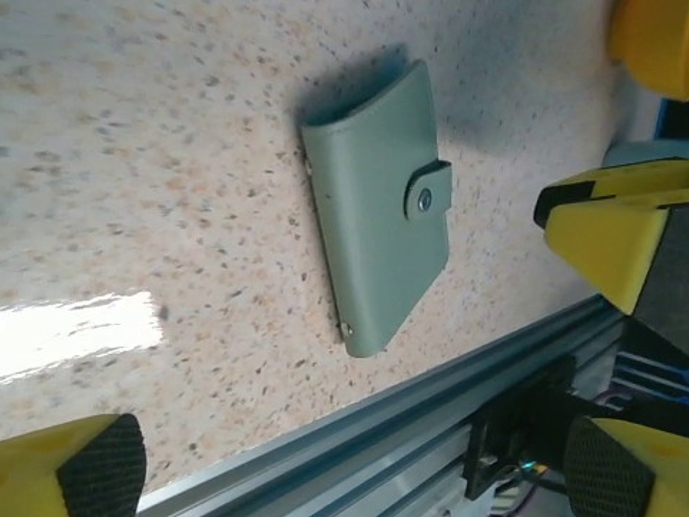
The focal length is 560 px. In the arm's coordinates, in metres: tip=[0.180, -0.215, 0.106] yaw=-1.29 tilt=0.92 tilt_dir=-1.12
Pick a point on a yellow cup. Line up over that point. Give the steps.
Yellow cup: at (666, 19)
Spot straight below the gripper: (73, 295)
Gap right in the picture ≈ 0.400 m
Gap up in the picture ≈ 0.080 m
Picture right, in the arm's axes = (cos(yaw), sin(yaw)) = (cos(-1.29), sin(-1.29)) = (0.277, -0.961)
Picture up, in the arm's axes = (-sin(yaw), cos(yaw)) = (0.961, 0.277)
Move = gap right × picture right + gap up × picture up = 0.400 × (0.277, -0.961) + 0.080 × (0.961, 0.277) = (0.188, -0.362) m
Target = tip + move = (0.180, -0.215) + (0.188, -0.362) = (0.368, -0.577) m
Length of the move = √(0.188² + (-0.362)²) = 0.408 m
Already lined up (within 0.02 m)? 0.408 ≥ 0.02, so no
